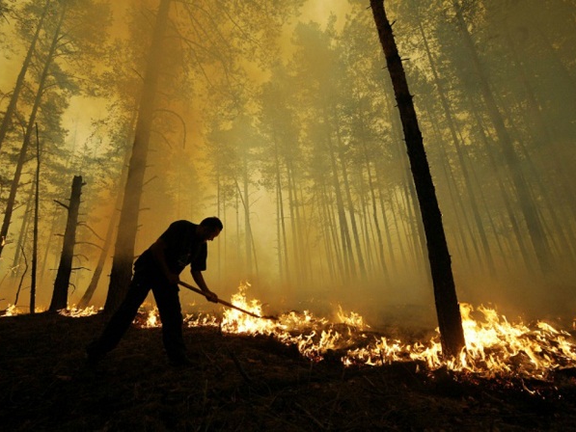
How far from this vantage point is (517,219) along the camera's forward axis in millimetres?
29251

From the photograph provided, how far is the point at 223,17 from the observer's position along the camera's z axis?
9707mm

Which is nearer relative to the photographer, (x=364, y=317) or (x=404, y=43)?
(x=364, y=317)

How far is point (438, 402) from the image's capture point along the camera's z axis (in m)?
3.14

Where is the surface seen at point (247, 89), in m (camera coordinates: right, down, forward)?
(-1.57, -4.87, 11.00)

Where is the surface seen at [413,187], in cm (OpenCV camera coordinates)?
(692, -158, 1639)

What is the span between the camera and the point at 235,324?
20.8ft

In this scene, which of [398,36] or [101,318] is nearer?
[101,318]

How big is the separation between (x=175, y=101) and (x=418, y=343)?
11.9 m

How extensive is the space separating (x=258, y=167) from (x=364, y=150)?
9.82m

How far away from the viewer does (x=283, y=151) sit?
81.1 ft

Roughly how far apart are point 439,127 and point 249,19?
57.1 ft

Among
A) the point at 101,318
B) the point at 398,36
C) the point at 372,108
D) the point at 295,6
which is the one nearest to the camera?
the point at 101,318

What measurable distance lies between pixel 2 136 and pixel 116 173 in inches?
484

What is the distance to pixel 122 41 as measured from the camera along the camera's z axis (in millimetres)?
11319

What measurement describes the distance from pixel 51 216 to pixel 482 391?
39.0m

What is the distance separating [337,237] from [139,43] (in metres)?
22.1

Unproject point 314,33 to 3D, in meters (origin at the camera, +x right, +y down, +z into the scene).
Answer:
(1.94, -13.91, 22.07)

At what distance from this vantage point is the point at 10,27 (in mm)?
13242

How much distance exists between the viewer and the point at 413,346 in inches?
205

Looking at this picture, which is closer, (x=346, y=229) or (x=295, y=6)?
(x=295, y=6)

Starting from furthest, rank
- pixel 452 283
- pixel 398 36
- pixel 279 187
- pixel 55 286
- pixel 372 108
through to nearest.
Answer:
pixel 279 187 → pixel 372 108 → pixel 398 36 → pixel 55 286 → pixel 452 283

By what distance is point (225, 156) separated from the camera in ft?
83.3
